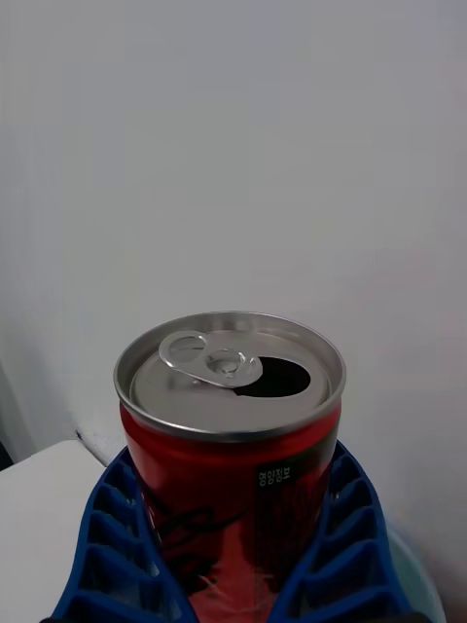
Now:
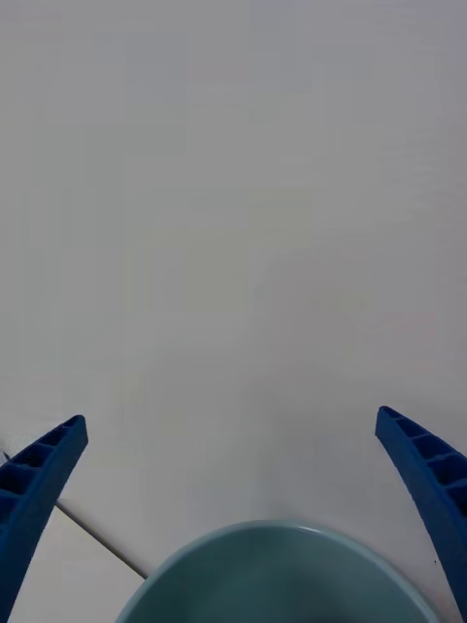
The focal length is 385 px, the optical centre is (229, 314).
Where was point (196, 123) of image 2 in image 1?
[253, 164]
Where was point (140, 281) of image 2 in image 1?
[204, 284]
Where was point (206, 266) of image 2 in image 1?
[256, 273]
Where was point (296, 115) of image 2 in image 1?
[327, 162]
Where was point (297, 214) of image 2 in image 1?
[326, 236]
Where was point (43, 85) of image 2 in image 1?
[139, 129]
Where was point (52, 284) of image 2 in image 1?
[132, 284]
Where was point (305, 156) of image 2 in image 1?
[332, 192]
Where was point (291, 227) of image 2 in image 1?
[321, 245]
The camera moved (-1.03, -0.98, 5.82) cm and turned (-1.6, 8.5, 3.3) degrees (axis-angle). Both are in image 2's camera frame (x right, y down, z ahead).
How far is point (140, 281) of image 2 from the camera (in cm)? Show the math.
Match in image 1: (204, 284)
Lens distortion: small
Without the rotation = (204, 284) rotated by (1.6, -8.5, -3.3) degrees = (143, 276)
Disparity in y = 276 - 281 = -5 px, too small to triangulate
Estimated depth: about 26.5 cm
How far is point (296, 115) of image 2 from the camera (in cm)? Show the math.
Match in image 1: (327, 162)
Lens distortion: small
Without the rotation = (327, 162) rotated by (1.6, -8.5, -3.3) degrees = (260, 150)
Disparity in x = 260 - 296 = -36 px
Pixels from centre = 260 - 229 = 31 px
Depth = (focal length * move right - pixels from centre * move ahead) / disparity = (385 * (-1.03) - 31 * 5.82) / (-36) = (-396.55 - 180.42) / (-36) = -576.97 / (-36) = 16.0 cm
